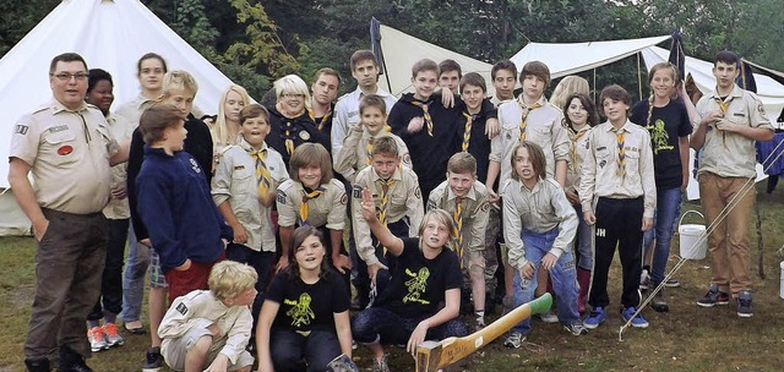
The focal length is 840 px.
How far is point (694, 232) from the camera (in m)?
6.66
